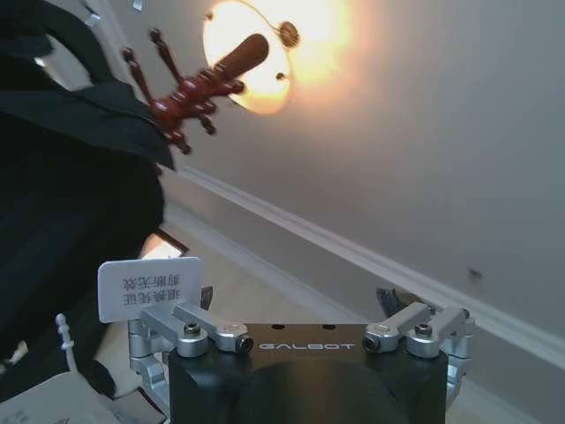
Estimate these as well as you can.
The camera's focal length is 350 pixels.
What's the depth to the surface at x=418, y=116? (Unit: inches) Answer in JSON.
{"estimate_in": 69.3}

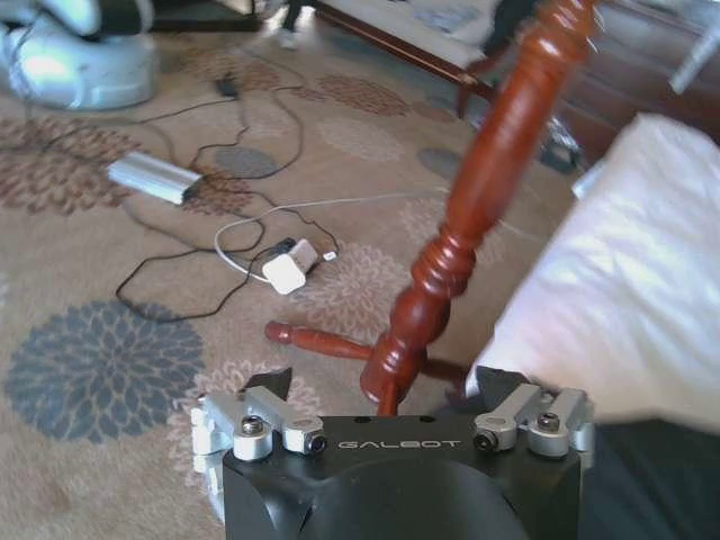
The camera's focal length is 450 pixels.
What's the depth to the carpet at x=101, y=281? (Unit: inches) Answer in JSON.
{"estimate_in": 43.7}

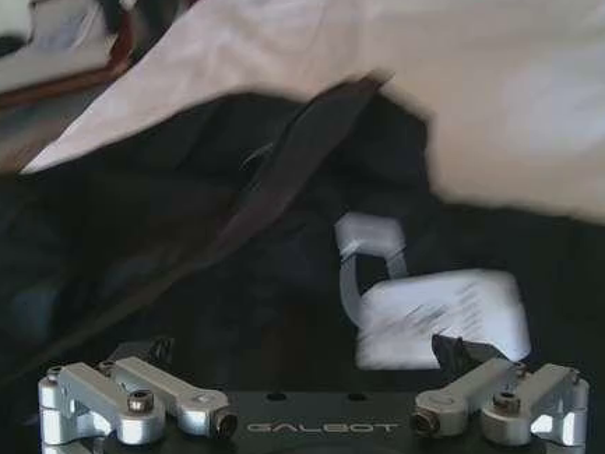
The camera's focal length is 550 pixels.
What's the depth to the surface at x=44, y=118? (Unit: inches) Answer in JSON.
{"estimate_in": 134.4}

